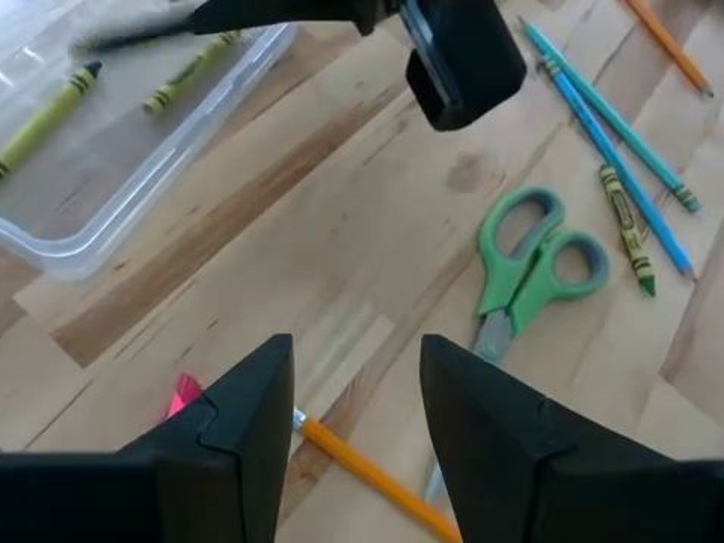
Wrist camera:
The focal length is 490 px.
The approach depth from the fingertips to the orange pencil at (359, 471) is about 7 centimeters.
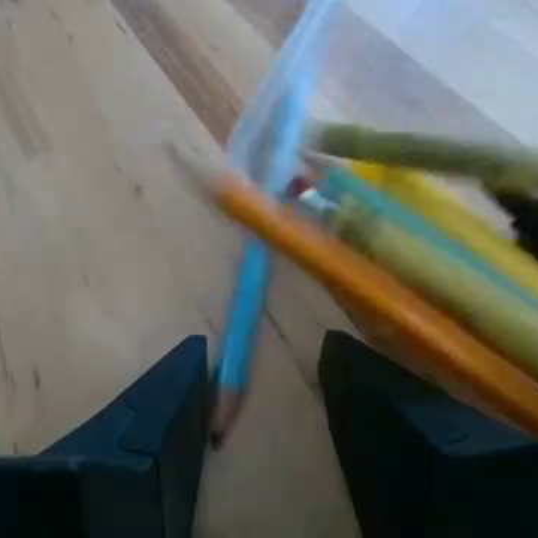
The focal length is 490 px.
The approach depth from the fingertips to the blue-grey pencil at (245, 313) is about 1 centimeter.
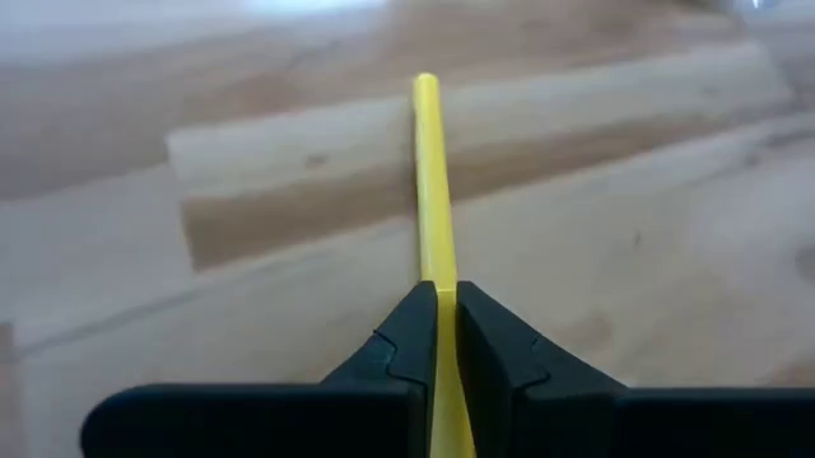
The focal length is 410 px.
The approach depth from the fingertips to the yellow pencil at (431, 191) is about 2 centimeters.
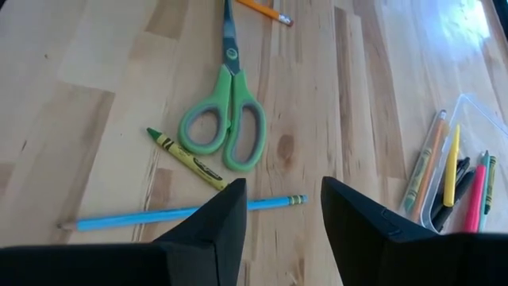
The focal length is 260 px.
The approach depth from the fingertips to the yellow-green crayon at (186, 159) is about 9 centimeters.
